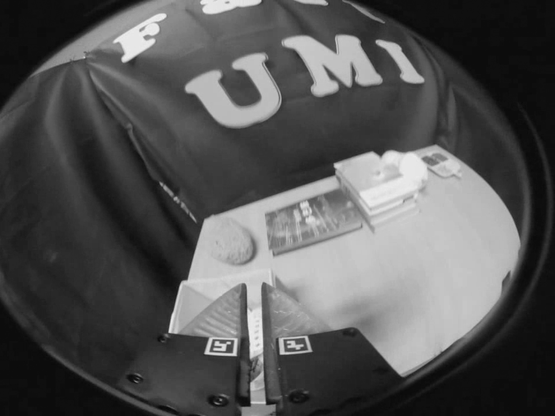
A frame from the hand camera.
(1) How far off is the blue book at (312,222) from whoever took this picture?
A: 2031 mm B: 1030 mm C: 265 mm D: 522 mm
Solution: D
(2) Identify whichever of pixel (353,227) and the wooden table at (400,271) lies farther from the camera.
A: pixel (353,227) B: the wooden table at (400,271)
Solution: A
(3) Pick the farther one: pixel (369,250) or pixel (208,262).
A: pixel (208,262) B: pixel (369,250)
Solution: A
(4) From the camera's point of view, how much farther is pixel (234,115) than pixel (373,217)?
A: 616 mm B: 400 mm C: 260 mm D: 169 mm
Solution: D
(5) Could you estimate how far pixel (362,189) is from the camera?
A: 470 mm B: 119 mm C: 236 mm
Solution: A
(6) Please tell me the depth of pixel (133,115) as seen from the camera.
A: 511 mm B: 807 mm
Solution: A
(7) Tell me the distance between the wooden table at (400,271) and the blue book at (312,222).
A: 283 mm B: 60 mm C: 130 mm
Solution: A
